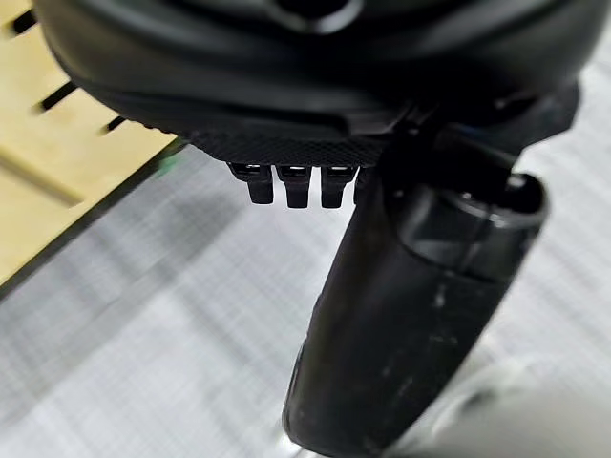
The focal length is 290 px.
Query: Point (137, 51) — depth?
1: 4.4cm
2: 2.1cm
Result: 1
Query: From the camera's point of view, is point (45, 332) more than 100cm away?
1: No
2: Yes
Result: 1
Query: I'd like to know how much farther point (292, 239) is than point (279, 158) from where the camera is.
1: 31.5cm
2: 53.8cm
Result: 2
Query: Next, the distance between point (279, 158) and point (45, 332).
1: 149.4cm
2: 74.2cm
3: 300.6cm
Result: 2
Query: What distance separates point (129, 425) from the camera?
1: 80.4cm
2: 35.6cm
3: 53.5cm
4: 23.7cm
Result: 3
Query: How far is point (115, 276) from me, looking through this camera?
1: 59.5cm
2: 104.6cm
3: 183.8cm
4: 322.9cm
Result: 1
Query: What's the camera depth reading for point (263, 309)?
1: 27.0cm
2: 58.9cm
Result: 2
